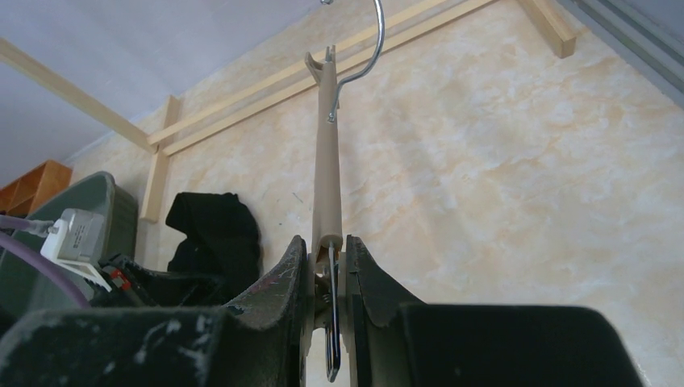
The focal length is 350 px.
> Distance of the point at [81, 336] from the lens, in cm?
3.2 cm.
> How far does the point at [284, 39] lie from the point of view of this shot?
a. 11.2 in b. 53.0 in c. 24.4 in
c
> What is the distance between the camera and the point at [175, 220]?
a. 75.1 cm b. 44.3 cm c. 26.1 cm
b
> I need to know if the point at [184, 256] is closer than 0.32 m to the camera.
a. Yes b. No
b
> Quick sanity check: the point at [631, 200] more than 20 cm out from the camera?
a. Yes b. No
a
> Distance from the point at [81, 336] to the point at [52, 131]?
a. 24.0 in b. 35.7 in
b
